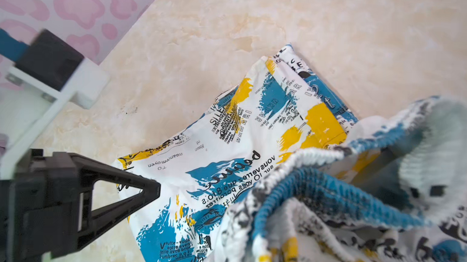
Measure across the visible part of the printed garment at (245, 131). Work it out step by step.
Physical size ≈ 33.9 cm
Edge pixels: (142, 253), (305, 62)
Size in pixels = √((305 − 142)² + (253 − 62)²) = 251 px
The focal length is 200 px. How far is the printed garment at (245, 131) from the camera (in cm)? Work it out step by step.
Depth = focal length × physical size / size in pixels = 200 × 33.9 / 251 = 27.0 cm
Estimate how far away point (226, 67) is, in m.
0.338
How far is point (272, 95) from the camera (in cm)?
29.1
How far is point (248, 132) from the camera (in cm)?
28.8
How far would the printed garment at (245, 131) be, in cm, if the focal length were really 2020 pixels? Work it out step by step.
Depth = focal length × physical size / size in pixels = 2020 × 33.9 / 251 = 272.8 cm
